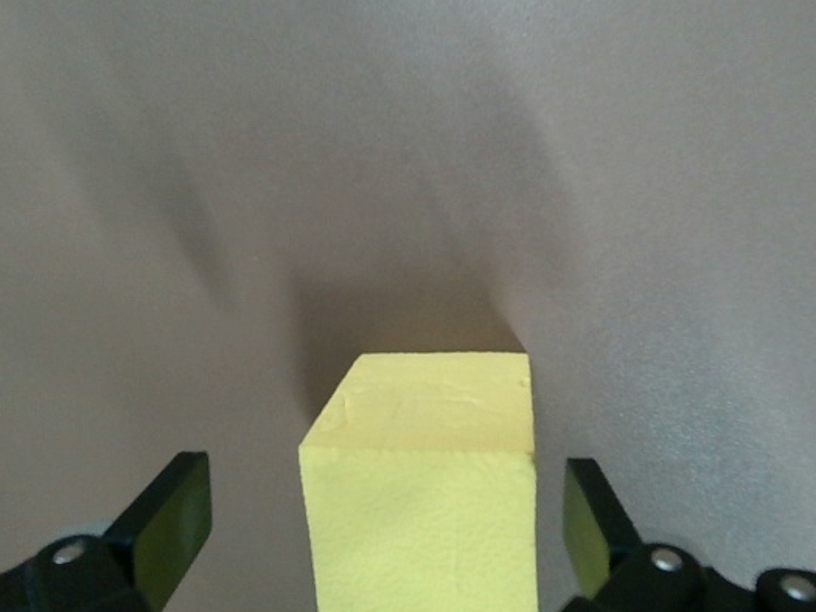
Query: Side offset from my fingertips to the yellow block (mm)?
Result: right 9 mm
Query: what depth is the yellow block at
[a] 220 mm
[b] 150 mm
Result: b
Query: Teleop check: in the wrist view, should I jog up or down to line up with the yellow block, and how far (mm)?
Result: up 16 mm
